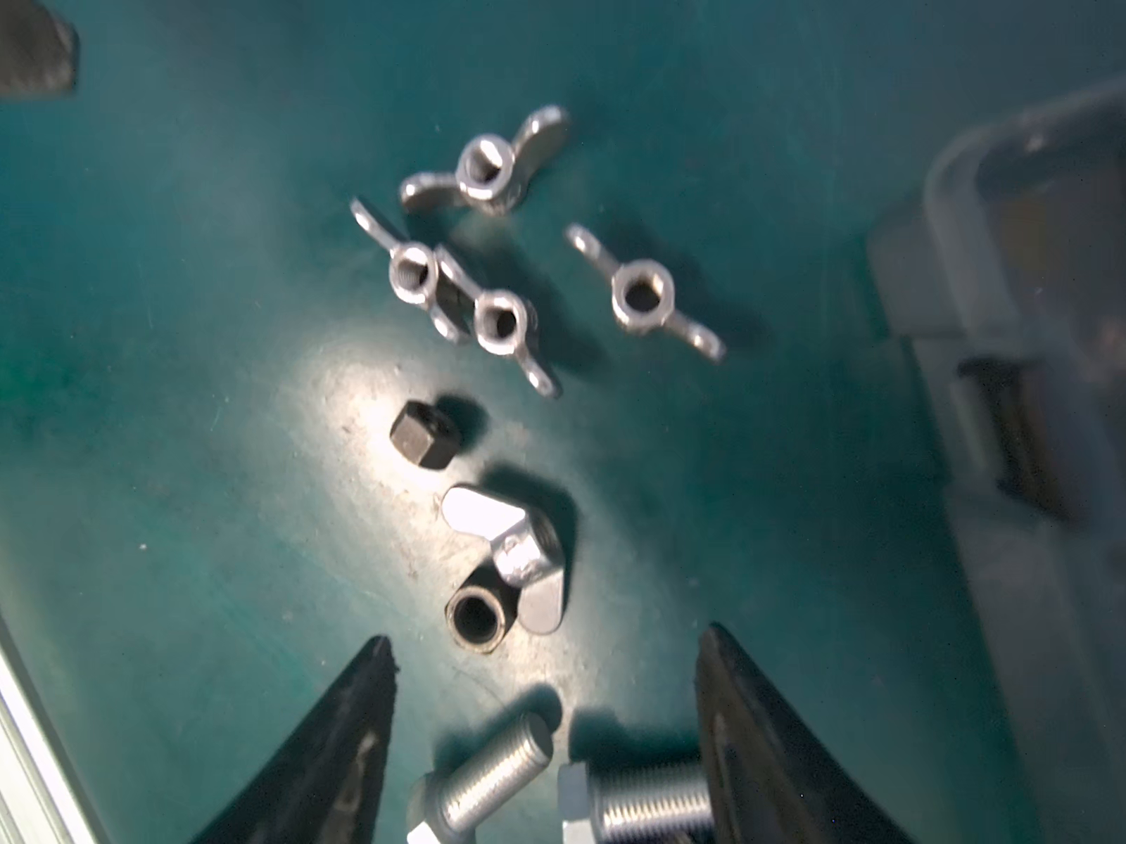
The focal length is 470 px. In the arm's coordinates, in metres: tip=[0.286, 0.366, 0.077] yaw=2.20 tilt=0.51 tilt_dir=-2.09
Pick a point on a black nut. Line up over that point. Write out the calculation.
Black nut: pixel (423, 435)
Going straight down, the gripper lands at: (567, 577)
Offset right in the picture ≈ -0.042 m
Offset up in the picture ≈ 0.042 m
Picture right, in the arm's axes = (cos(yaw), sin(yaw)) = (cos(2.20), sin(2.20)) = (-0.589, 0.808)
Picture up, in the arm's axes = (-sin(yaw), cos(yaw)) = (-0.808, -0.589)
Move = offset right · picture right + offset up · picture up = -0.042 · (-0.589, 0.808) + 0.042 · (-0.808, -0.589) = (-0.009, -0.059) m
Goal = tip + move = (0.286, 0.366) + (-0.009, -0.059) = (0.277, 0.307) m
Length of the move = √((-0.009)² + (-0.059)²) = 0.060 m
Lined up already (within 0.02 m)? 0.060 ≥ 0.02, so no
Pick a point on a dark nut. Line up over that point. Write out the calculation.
Dark nut: pixel (477, 617)
Going straight down, the gripper lands at: (567, 577)
Offset right in the picture ≈ -0.030 m
Offset up in the picture ≈ -0.016 m
Picture right, in the arm's axes = (cos(yaw), sin(yaw)) = (cos(2.20), sin(2.20)) = (-0.589, 0.808)
Picture up, in the arm's axes = (-sin(yaw), cos(yaw)) = (-0.808, -0.589)
Move = offset right · picture right + offset up · picture up = -0.030 · (-0.589, 0.808) + (-0.016) · (-0.808, -0.589) = (0.031, -0.015) m
Goal = tip + move = (0.286, 0.366) + (0.031, -0.015) = (0.317, 0.351) m
Length of the move = √(0.031² + (-0.015)²) = 0.034 m
Lined up already (within 0.02 m)? 0.034 ≥ 0.02, so no
